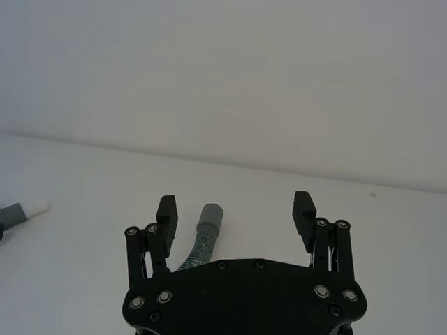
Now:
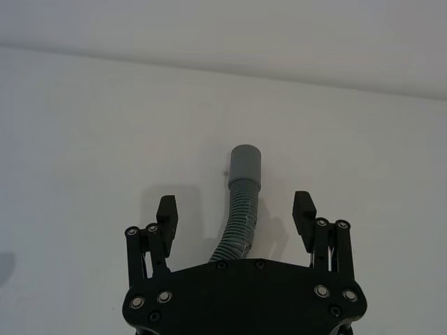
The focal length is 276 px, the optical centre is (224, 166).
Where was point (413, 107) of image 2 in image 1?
[340, 187]
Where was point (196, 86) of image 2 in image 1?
[186, 170]
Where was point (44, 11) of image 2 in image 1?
[89, 119]
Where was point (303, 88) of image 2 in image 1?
[263, 173]
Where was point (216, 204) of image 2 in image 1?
[189, 245]
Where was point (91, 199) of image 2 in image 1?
[101, 238]
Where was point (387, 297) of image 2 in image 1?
hidden
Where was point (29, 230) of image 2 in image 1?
[54, 256]
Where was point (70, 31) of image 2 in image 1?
[103, 131]
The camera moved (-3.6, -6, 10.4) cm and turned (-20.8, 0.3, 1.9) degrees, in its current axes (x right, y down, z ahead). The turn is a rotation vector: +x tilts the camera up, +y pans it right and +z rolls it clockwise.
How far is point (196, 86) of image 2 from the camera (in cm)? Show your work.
Match in image 1: (186, 170)
Lens distortion: small
With the camera's turn undone = (186, 170) rotated by (20.8, -0.3, -1.9) degrees = (180, 67)
Disparity in y = 67 - 86 = -19 px
Pixels from centre = 67 - 166 = -99 px
Depth = (focal length * move down - pixels from centre * move ahead) / disparity = (276 * (-6) - (-99) * 10.4) / (-19) = (-1656 - (-1029.6)) / (-19) = -626.4 / (-19) = 33.0 cm
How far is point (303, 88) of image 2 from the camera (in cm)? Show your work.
Match in image 1: (263, 173)
Lens distortion: small
With the camera's turn undone = (263, 173) rotated by (20.8, -0.3, -1.9) degrees = (262, 68)
Disparity in x = 262 - 303 = -41 px
Pixels from centre = 262 - 224 = 38 px
Depth = (focal length * move right - pixels from centre * move ahead) / disparity = (276 * (-3.6) - 38 * 10.4) / (-41) = (-993.6 - 395.2) / (-41) = -1388.8 / (-41) = 33.9 cm
